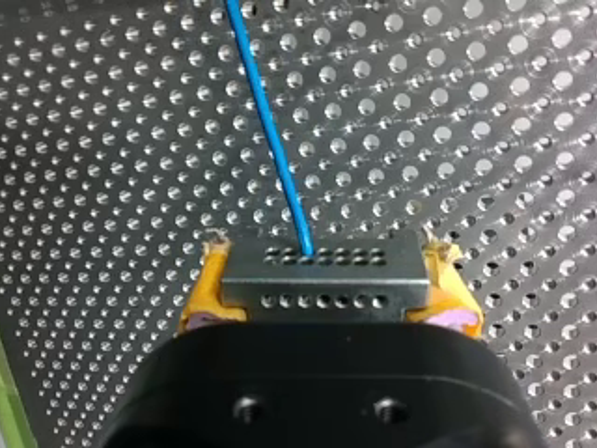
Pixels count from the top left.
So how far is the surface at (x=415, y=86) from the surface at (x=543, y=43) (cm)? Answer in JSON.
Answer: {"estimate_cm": 6.6}
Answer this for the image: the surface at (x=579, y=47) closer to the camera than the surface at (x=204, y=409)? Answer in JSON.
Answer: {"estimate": false}
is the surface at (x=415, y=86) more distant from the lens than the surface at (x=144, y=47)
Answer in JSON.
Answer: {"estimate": false}
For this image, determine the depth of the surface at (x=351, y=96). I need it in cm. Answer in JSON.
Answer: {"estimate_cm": 31.8}
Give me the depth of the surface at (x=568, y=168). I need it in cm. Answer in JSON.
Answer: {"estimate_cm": 28.5}
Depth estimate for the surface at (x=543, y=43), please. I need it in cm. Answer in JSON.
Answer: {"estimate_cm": 27.6}
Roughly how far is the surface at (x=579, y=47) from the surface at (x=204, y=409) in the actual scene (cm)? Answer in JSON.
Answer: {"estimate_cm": 27.0}
